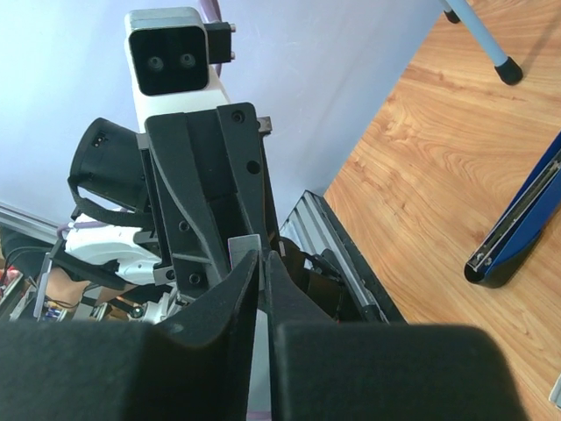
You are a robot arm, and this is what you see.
- Which is the far one, the point at column 520, row 362 or the point at column 429, row 18?
= point at column 429, row 18
- If I drew a straight line from the point at column 202, row 250 to the point at column 560, row 323, how long would it be (cm)? Number only.
= 26.2
- how far apart the point at column 269, row 71 and the point at column 81, row 224
I need it in cm. Number only.
= 39.8
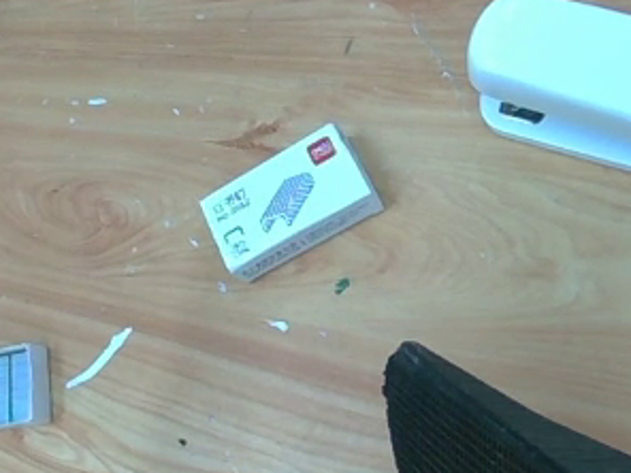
- Which is the far one, the point at column 597, row 26 or the point at column 280, row 356?
= point at column 280, row 356
- If I drew a straight line from the point at column 597, row 26 to the point at column 534, row 405, how long would it be (cm)? Number only.
= 10.9
- how far apart the point at column 160, row 435 and the point at column 482, row 420
I need it in cm. Number only.
= 22.5
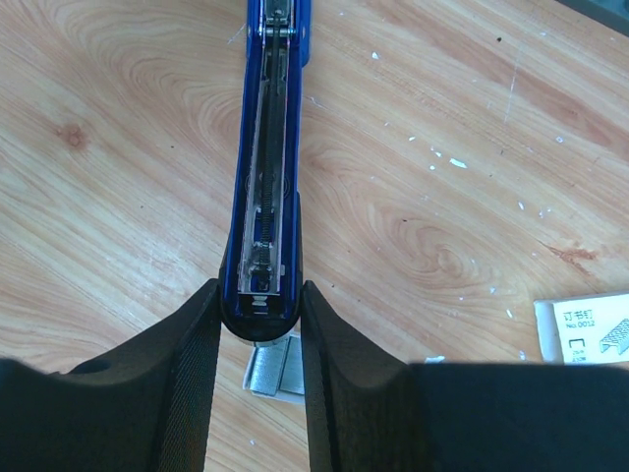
- If I drew a straight line from the point at column 242, row 429 to the point at column 538, row 235, how long would it be (cm)? Number only.
= 17.6
- how far apart the point at column 418, row 82 and the point at column 427, row 74
I need it in cm. Number only.
= 0.6
